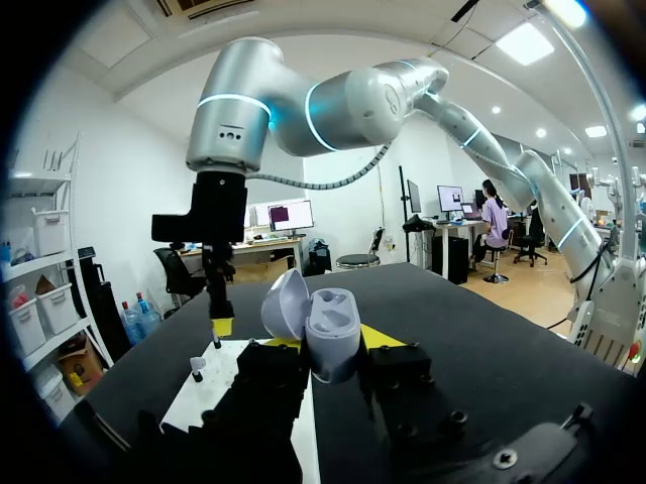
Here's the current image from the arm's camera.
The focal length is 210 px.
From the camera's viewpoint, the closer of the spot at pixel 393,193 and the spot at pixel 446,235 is the spot at pixel 446,235.
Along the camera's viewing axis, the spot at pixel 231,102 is 0.16 metres out.
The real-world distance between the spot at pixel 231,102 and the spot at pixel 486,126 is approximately 4.44 metres.
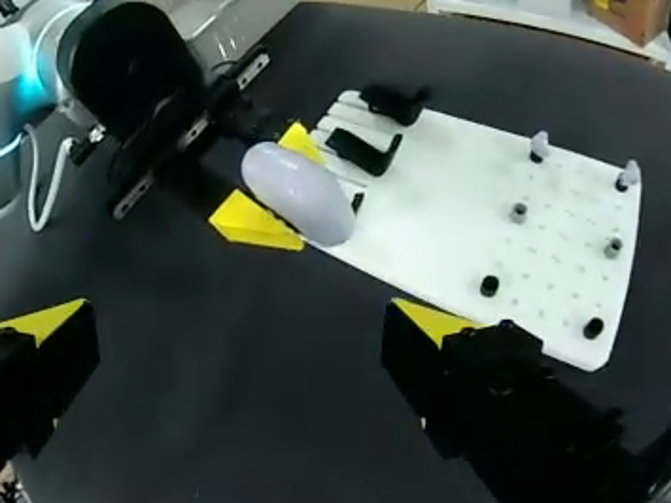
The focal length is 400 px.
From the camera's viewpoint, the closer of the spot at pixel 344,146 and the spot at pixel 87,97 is the spot at pixel 87,97.
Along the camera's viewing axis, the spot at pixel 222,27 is 0.42 metres out.
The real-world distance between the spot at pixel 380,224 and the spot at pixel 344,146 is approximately 0.07 metres.
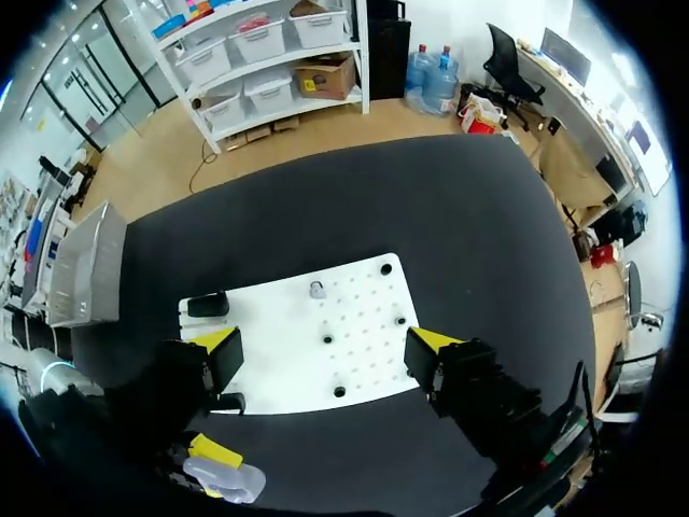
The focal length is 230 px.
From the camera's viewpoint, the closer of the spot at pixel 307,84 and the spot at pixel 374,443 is the spot at pixel 374,443.
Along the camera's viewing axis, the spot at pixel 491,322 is 0.22 metres out.
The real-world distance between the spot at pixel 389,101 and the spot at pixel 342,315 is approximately 1.79 metres.
